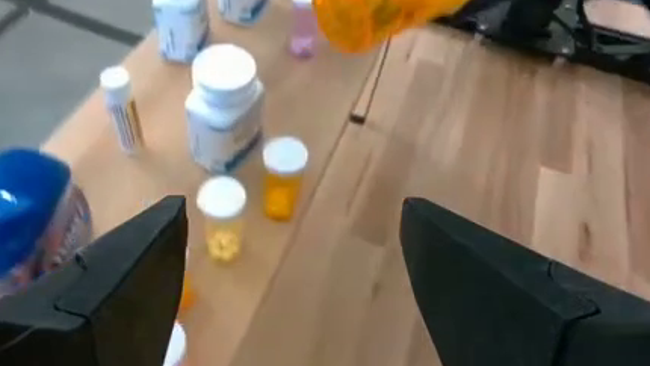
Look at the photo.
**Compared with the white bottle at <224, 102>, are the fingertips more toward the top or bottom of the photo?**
bottom

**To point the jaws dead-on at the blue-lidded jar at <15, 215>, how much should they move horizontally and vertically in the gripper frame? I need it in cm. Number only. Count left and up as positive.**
+12.5, -5.7

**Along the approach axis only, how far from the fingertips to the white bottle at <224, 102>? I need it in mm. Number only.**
184

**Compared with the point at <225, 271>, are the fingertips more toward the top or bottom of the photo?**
top

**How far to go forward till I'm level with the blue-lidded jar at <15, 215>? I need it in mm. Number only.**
104

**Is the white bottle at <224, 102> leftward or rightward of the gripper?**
left

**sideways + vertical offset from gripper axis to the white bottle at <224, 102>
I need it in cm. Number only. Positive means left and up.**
+3.2, -2.5

